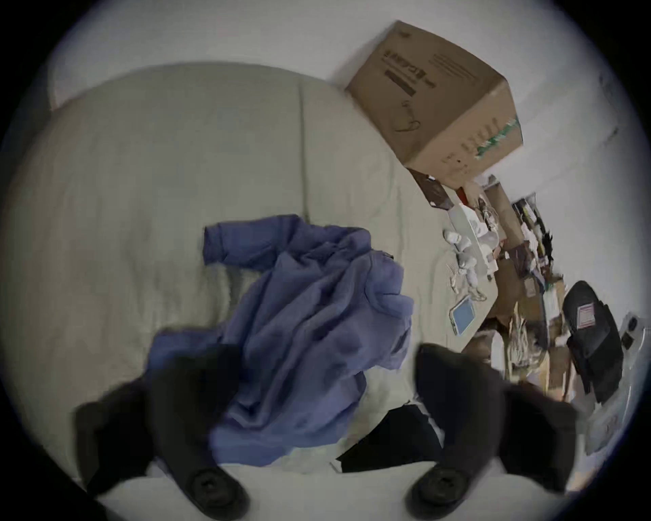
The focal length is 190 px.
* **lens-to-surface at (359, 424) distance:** 8.8 inches
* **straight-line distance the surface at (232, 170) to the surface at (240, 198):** 2.4 inches
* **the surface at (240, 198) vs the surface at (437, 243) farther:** the surface at (437, 243)
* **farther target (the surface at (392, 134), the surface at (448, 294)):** the surface at (392, 134)
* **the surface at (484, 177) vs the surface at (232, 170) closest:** the surface at (232, 170)
